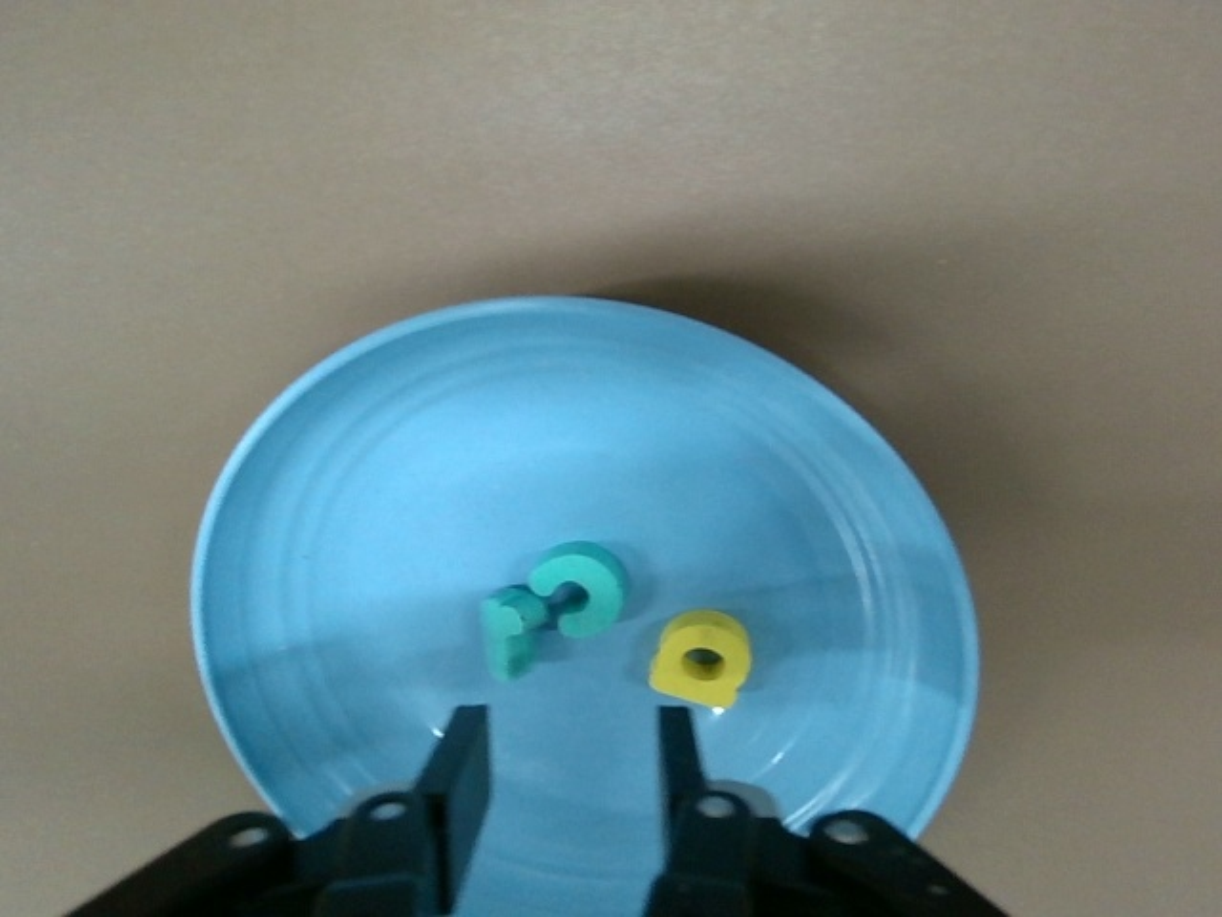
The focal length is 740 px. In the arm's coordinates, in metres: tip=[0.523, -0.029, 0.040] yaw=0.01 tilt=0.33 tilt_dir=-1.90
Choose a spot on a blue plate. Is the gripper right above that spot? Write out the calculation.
Blue plate: at (478, 440)
Going straight down, the gripper lands at: (595, 637)
Error right in the image ≈ -0.027 m
Error up in the image ≈ 0.056 m
Image right, in the arm's axes = (cos(yaw), sin(yaw)) = (cos(0.01), sin(0.01)) = (1.000, 0.010)
Image up, in the arm's axes = (-sin(yaw), cos(yaw)) = (-0.010, 1.000)
Move = error right × image right + error up × image up = -0.027 × (1.000, 0.010) + 0.056 × (-0.010, 1.000) = (-0.028, 0.056) m
New position = tip + move = (0.523, -0.029) + (-0.028, 0.056) = (0.495, 0.027) m
Length of the move = √((-0.028)² + 0.056²) = 0.063 m
Lined up (within 0.02 m)? 0.063 ≥ 0.02, so no
